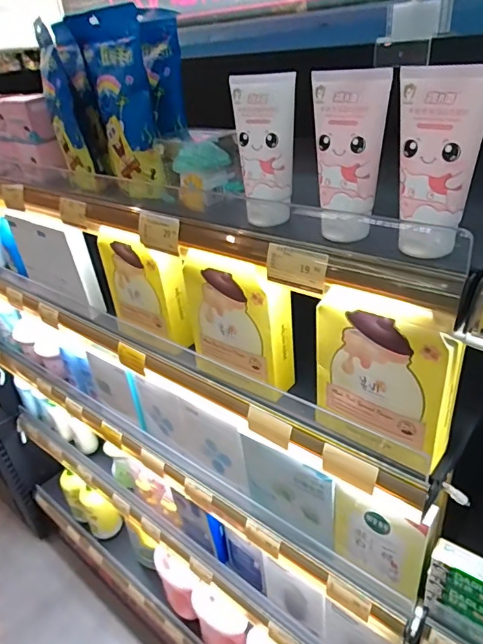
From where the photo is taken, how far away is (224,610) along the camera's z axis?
41.25 inches

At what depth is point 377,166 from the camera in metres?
0.39

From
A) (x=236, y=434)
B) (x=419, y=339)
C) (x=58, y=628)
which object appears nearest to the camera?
(x=419, y=339)

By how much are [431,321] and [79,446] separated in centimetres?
114.8

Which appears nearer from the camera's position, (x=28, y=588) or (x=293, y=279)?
(x=293, y=279)

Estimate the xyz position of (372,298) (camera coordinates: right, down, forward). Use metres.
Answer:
(0.117, -0.021, 0.422)

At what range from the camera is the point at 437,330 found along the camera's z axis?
0.39 m

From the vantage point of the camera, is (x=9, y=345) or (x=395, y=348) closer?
(x=395, y=348)

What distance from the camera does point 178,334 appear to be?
0.68 meters

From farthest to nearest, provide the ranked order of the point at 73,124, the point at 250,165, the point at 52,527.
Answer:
the point at 52,527 > the point at 73,124 > the point at 250,165

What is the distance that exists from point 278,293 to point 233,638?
0.93m

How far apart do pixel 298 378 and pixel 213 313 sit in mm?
138

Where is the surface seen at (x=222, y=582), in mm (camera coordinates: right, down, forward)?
(-39, 545, 990)

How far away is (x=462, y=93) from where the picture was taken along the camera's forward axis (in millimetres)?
318

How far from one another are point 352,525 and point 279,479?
11.5 centimetres

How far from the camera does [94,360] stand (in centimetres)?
95.6

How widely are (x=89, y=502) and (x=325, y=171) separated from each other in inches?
50.46

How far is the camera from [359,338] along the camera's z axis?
1.472 feet

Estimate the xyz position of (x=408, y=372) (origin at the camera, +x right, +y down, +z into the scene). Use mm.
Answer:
(152, 46, 431)

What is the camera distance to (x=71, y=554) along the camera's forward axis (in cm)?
170.7

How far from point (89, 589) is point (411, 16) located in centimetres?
180.0

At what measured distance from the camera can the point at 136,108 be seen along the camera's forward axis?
54.4cm

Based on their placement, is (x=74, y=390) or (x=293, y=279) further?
(x=74, y=390)
